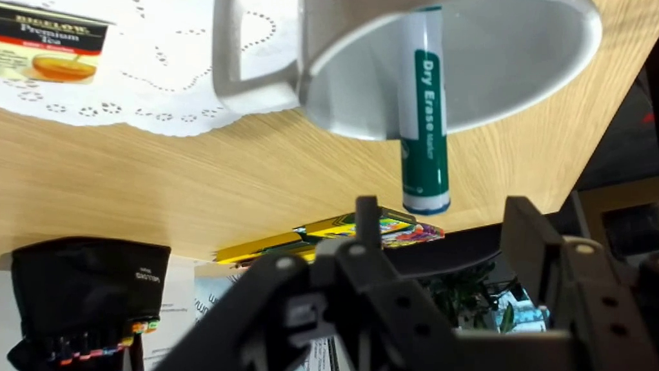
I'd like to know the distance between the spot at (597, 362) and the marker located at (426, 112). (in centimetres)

It comes to 10.7 centimetres.

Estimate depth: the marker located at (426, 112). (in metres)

That's 0.167 metres.

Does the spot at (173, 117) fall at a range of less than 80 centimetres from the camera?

yes

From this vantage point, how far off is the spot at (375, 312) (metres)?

I'd estimate 0.093 metres.

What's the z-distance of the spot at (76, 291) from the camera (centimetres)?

About 62.6 centimetres.

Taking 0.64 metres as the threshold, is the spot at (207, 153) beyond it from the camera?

no

